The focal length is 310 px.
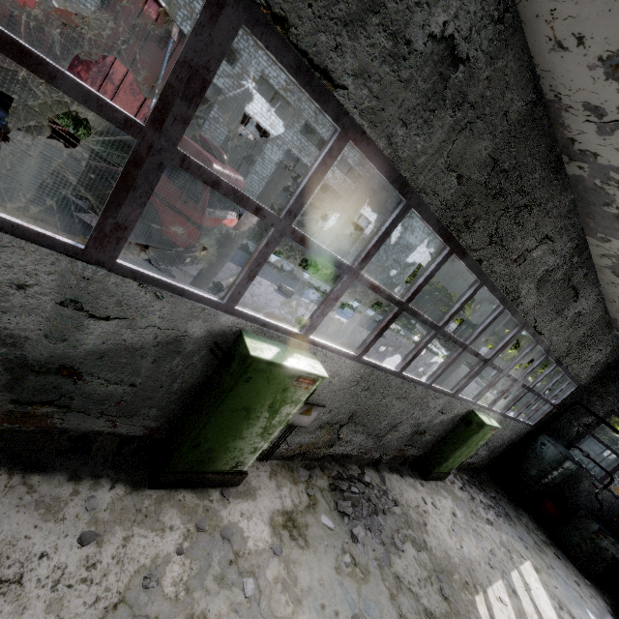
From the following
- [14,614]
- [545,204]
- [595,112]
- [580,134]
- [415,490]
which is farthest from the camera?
[415,490]

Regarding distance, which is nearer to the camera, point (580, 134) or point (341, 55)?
point (341, 55)

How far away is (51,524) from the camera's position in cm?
327

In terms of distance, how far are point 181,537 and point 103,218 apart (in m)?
3.90

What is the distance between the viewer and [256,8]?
2.33m

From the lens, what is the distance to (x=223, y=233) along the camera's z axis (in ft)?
31.3

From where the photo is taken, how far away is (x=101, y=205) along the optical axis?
7.89 meters

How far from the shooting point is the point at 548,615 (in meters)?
7.50

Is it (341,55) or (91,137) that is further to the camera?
(91,137)

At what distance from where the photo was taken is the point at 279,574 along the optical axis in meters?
4.31

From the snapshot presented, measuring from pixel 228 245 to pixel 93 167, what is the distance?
410 cm

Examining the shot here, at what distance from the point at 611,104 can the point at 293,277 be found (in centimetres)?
1779

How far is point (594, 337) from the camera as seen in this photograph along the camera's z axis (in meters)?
9.57

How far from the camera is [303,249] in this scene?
2620 cm

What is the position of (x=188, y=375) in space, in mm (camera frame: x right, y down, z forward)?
(-1563, 853, 3984)

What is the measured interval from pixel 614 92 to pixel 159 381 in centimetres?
591

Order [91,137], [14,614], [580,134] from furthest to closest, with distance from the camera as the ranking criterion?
[91,137] > [580,134] > [14,614]

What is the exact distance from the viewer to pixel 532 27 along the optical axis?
3.14 m

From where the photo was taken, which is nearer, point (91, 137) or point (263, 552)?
point (263, 552)

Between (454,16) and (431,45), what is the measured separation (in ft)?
0.95

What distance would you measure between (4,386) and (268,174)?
84.8 ft

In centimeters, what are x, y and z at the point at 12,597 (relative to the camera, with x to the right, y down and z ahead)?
(-262, 254, 273)

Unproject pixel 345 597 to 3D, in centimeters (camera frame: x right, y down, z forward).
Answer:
(55, 433, 466)
